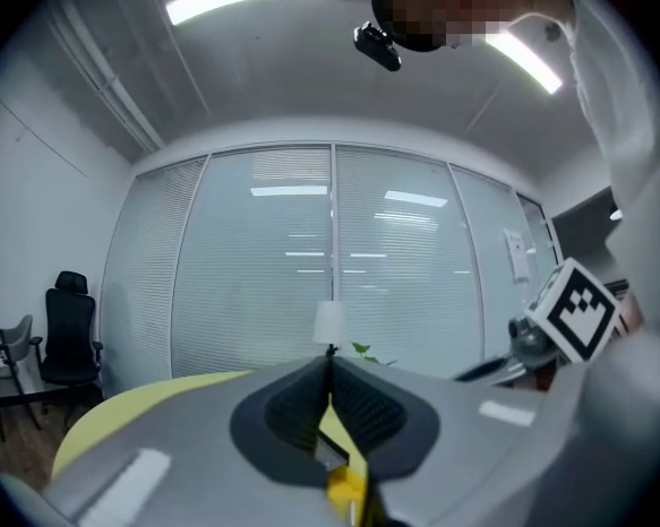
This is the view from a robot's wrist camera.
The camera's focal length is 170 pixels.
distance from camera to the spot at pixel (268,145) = 48.5 inches.
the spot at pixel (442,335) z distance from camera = 36.4 inches.
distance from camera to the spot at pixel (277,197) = 43.6 inches.
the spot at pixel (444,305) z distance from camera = 38.5 inches.
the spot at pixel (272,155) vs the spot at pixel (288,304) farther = The spot at pixel (272,155).
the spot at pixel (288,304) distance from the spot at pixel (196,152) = 66.6 inches.
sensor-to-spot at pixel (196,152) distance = 47.5 inches.
